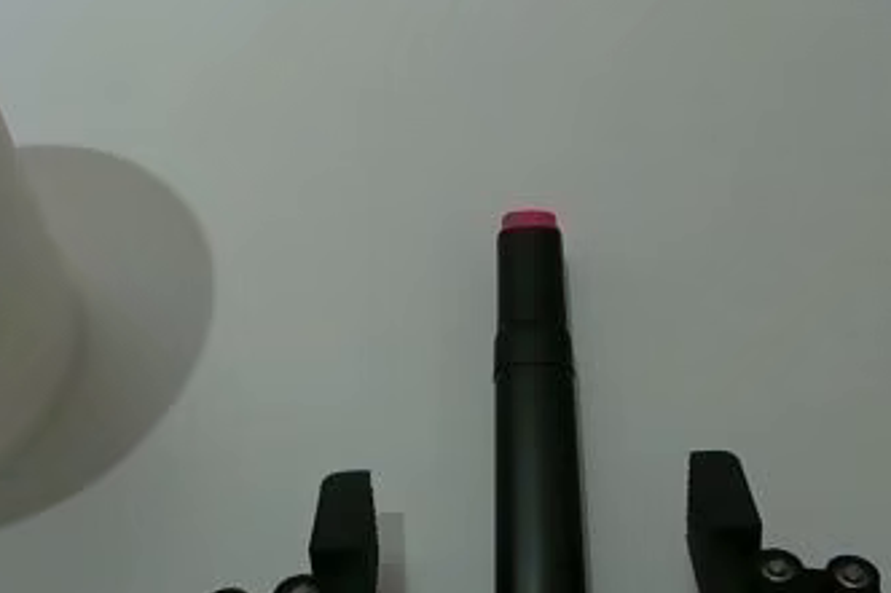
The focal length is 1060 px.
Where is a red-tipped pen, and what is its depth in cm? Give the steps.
Pixel: (532, 406)
Edge pixels: (495, 465), (581, 465)
Span in pixels = 581 - 495 = 86 px
Physical span ~ 1.6 cm
Depth = focal length * physical span / span in pixels = 1060 * 1.6 / 86 = 19.7 cm
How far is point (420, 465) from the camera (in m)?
0.213
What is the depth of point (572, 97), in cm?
26.8
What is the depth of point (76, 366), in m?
0.222
